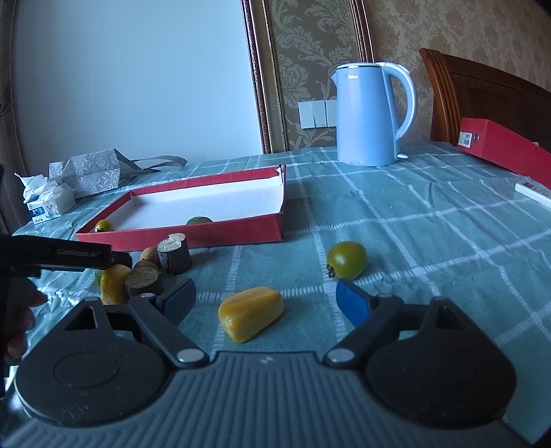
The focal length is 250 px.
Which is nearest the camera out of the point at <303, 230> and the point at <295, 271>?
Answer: The point at <295, 271> is closer.
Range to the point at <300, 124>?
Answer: The camera is 78.3 cm from the point at <300, 124>.
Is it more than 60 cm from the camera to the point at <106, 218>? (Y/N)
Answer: N.
